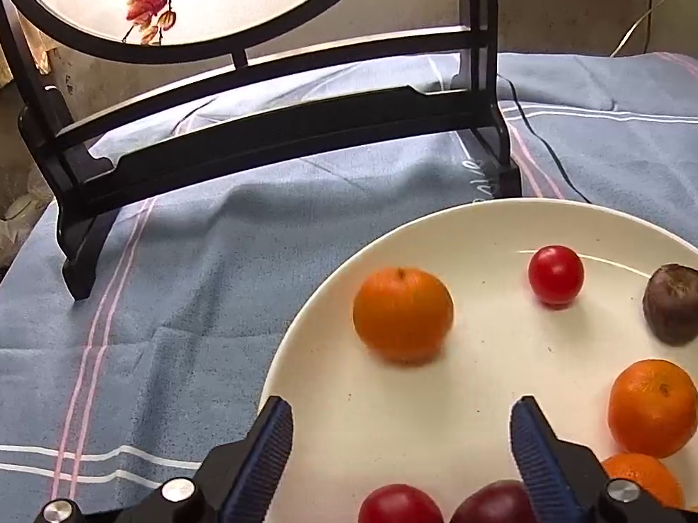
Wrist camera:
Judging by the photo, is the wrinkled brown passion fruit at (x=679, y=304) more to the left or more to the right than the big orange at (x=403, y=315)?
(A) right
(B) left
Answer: (A) right
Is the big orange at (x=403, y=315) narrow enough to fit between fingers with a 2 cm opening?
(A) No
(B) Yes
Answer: (A) No
